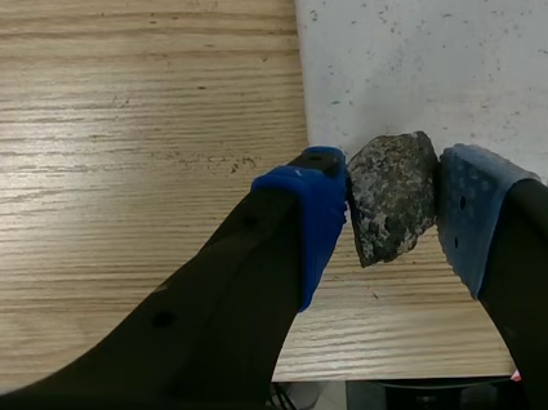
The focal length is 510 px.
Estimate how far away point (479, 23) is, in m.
0.111
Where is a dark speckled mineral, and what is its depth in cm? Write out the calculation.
Pixel: (391, 175)
Opposite edges: (385, 135), (404, 251)
Apparent size = sqrt((404 - 385)^2 + (251 - 135)^2) = 118 px
Physical size ≈ 3.0 cm
Distance = focal length * physical size / apparent size = 510 * 3.0 / 118 = 13.0 cm
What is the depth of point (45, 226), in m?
0.151
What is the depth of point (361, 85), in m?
0.118
